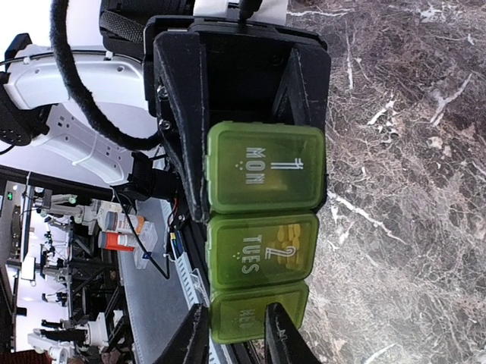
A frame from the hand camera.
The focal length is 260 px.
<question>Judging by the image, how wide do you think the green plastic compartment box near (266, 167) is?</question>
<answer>2.8cm</answer>
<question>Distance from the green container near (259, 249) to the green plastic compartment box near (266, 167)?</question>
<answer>2.9cm</answer>
